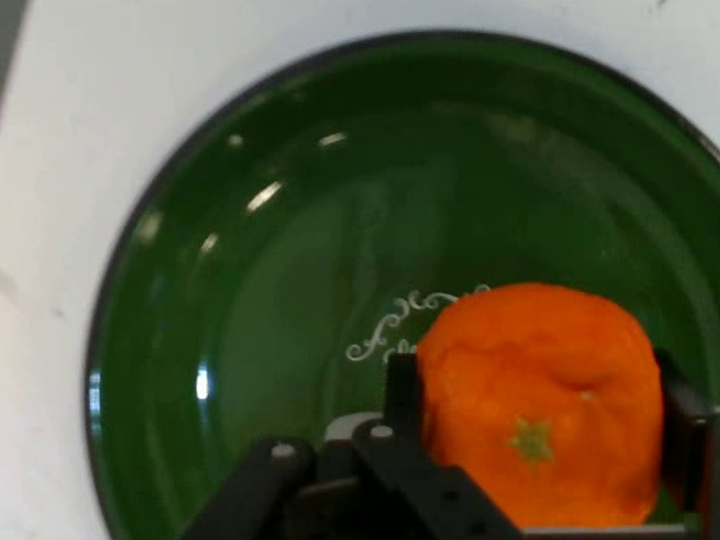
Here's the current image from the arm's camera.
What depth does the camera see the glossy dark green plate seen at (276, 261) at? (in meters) 0.291
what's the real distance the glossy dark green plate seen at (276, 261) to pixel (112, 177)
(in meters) 0.072
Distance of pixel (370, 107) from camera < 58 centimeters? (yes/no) Yes.
